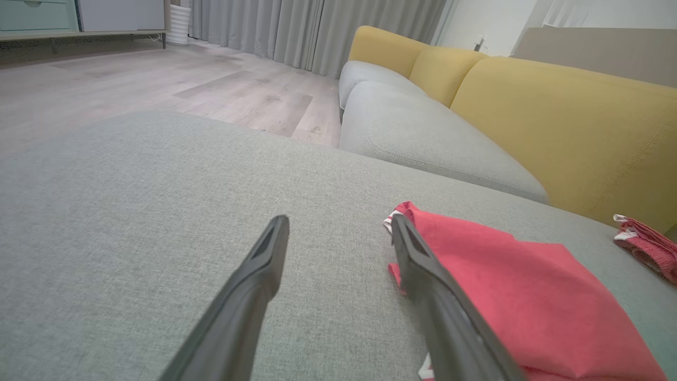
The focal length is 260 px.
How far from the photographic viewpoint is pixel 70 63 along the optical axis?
1470 mm

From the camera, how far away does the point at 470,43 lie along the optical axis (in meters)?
2.17

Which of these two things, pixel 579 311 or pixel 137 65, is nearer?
pixel 579 311

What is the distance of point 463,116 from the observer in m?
1.39

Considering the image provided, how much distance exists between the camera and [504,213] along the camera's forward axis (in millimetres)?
374

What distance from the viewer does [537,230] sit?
0.35 m

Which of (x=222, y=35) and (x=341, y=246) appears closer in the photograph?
(x=341, y=246)

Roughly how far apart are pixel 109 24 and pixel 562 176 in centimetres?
270.6

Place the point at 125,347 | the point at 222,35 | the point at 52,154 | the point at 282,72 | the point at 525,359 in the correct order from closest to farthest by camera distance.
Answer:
the point at 125,347 < the point at 525,359 < the point at 52,154 < the point at 282,72 < the point at 222,35

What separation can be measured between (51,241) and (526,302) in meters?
0.35

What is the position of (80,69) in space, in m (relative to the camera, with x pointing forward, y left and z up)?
(1.429, 1.518, 0.784)

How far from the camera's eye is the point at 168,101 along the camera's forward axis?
4.478ft

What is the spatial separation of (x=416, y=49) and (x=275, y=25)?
72.53 inches

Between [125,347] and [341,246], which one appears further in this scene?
[341,246]

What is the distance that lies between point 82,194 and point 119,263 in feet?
0.31

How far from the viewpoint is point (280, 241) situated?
9.0cm

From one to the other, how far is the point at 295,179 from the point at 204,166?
0.10 m

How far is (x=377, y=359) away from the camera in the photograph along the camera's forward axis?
0.17m

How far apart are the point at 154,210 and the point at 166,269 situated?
66mm

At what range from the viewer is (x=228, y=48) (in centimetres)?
318.4

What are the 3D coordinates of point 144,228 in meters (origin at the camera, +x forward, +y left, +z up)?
(0.199, 0.153, -0.021)

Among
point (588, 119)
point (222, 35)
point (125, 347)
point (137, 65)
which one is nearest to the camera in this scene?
point (125, 347)

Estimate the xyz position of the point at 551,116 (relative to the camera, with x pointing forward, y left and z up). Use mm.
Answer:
(819, -697, 280)
